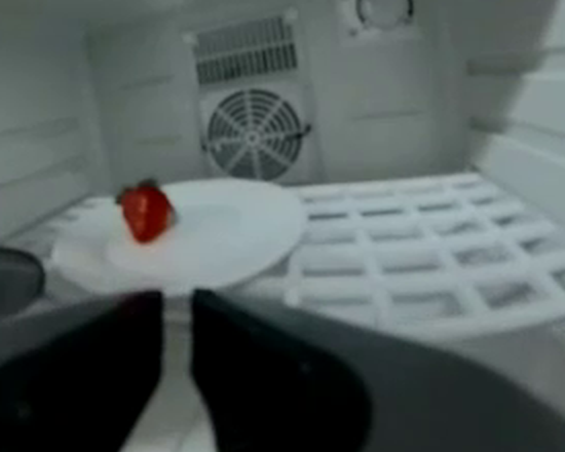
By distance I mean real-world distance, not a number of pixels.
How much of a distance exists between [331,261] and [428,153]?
6.31 inches

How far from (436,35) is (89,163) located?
33.5cm

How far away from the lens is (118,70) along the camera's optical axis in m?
0.241

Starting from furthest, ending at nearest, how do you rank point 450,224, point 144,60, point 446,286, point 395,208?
point 144,60 > point 395,208 > point 450,224 > point 446,286

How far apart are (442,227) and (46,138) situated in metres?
0.298

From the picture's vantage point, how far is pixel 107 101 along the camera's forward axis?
0.255 m

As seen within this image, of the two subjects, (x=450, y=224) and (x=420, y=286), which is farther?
(x=450, y=224)

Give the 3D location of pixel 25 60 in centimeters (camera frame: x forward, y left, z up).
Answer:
(16.6, 20.1, 12.7)

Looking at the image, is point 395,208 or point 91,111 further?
point 91,111

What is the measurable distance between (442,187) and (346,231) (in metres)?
0.094

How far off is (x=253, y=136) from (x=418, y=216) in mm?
138

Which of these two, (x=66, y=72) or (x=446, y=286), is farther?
(x=66, y=72)

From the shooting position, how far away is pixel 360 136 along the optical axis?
26.0 centimetres

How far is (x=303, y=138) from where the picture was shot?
0.847ft

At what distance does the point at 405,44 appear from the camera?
22.7 cm

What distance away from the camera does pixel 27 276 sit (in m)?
0.101

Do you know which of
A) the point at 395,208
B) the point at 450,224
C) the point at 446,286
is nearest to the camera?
the point at 446,286

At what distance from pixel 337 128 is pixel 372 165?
43 millimetres

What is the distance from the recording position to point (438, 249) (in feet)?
0.526

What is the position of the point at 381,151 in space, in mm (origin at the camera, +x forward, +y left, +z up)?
(265, -84, 59)

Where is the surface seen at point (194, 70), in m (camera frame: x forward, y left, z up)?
(0.240, 0.072, 0.134)

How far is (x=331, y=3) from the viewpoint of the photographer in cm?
21.4

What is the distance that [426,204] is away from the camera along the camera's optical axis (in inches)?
8.26
